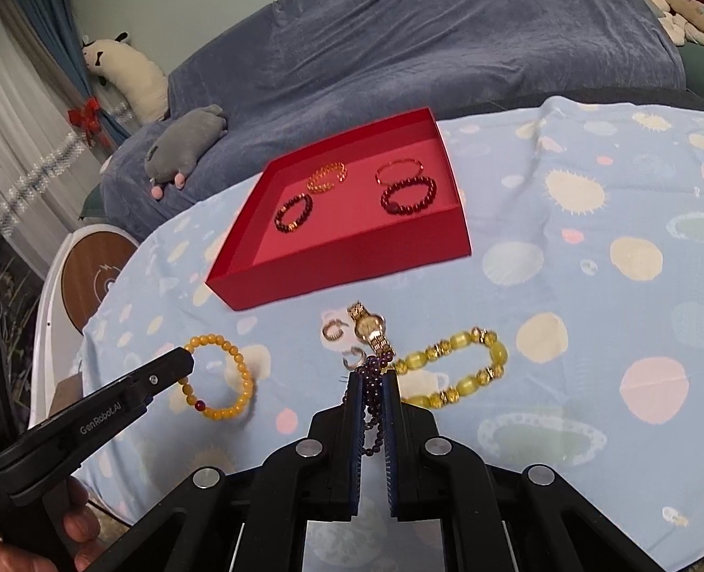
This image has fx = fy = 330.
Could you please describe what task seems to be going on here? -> Grippers seem to be picking up jewellery from the bed, probably to sort it into the red box.
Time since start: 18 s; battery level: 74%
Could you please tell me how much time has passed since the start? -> 18 seconds have passed since the start.
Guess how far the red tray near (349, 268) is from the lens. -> 27 centimeters
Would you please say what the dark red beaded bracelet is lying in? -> In the red box
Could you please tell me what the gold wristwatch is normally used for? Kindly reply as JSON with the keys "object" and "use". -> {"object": "gold wristwatch", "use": "telling the time while worn on the wrist"}
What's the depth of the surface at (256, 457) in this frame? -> 21 centimeters
